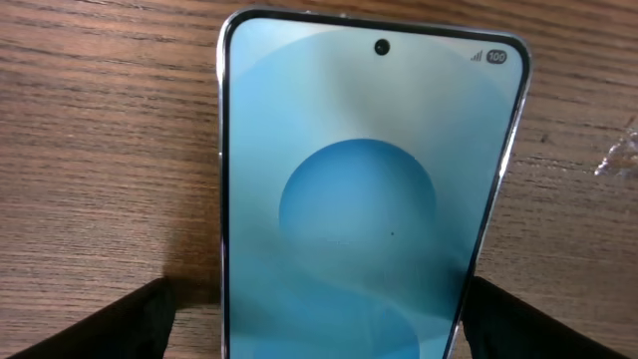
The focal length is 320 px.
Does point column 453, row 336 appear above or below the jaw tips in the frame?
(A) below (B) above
(A)
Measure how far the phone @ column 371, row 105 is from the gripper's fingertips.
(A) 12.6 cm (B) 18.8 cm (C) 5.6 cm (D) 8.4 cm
(C)
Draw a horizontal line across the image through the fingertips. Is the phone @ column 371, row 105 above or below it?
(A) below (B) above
(B)
